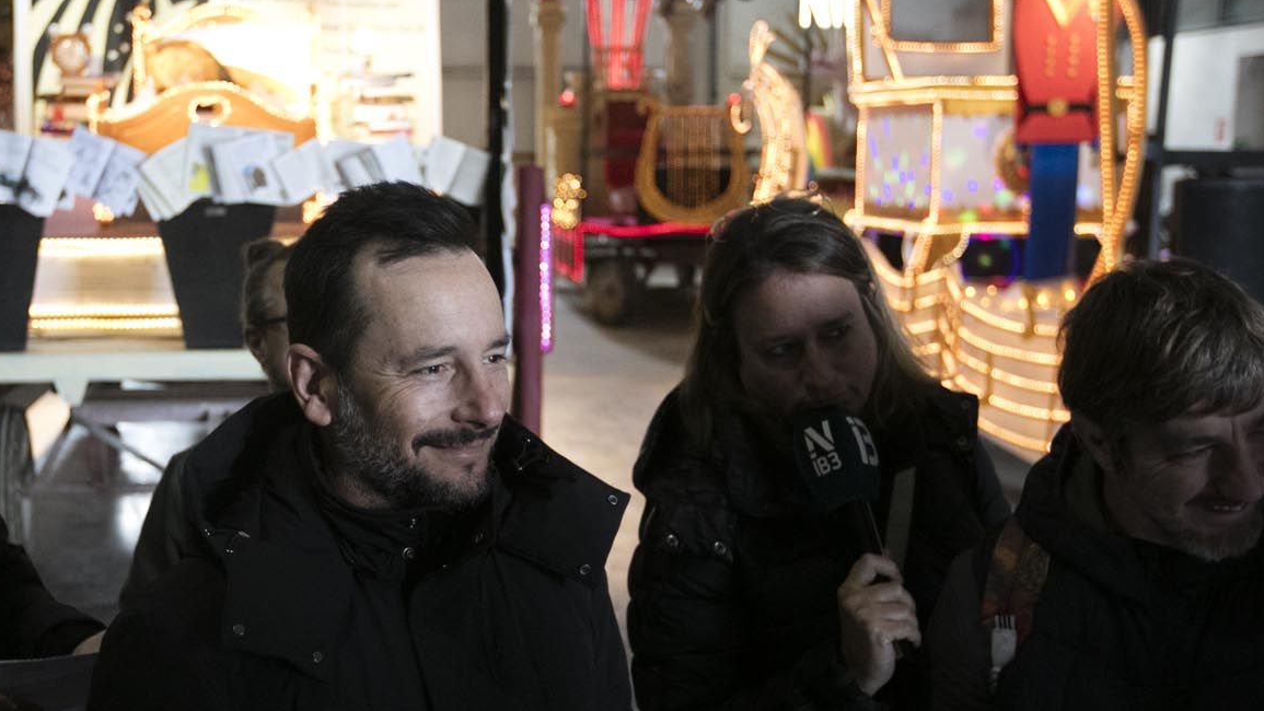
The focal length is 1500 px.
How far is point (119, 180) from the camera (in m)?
4.438
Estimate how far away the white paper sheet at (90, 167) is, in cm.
439.8
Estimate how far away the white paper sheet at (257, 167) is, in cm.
441.0
